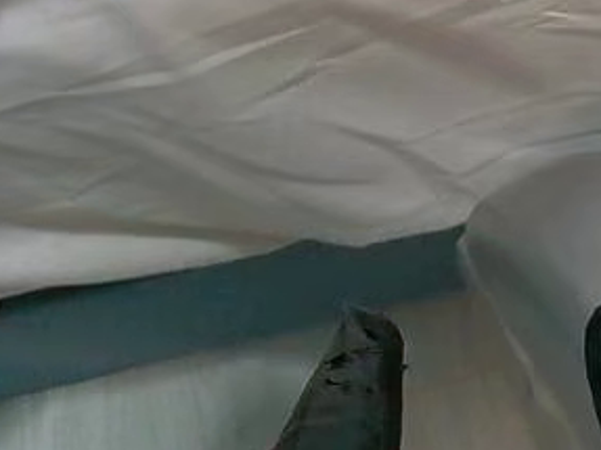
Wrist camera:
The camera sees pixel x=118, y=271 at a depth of 0.435 m.
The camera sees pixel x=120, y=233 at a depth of 0.391 m.
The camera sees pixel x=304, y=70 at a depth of 0.284 m.
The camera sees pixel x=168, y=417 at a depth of 0.635 m.
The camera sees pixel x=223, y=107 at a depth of 0.296 m.
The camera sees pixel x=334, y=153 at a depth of 0.316 m.
